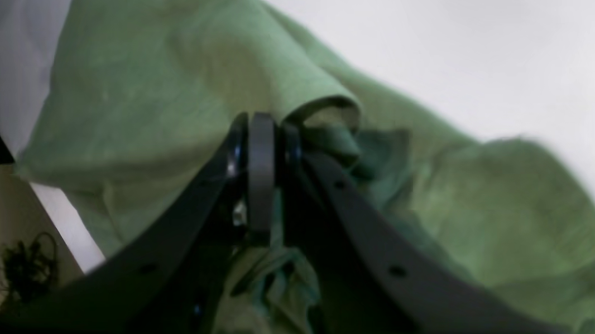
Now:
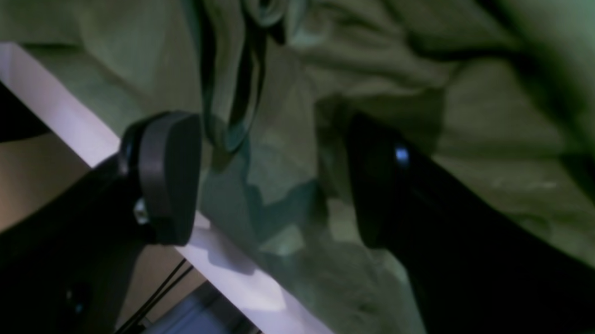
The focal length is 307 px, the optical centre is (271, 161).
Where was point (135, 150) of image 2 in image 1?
moved
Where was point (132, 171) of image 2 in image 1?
on the gripper
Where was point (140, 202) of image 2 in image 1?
on the gripper
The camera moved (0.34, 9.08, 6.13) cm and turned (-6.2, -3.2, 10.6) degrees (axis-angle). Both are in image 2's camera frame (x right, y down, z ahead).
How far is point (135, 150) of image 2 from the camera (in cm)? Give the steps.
Match in image 1: it moved, so can't triangulate
Depth ~ 8.0 cm
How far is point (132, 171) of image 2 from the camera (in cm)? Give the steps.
Match in image 1: it moves with the camera, so can't triangulate
Depth ~ 7.8 cm
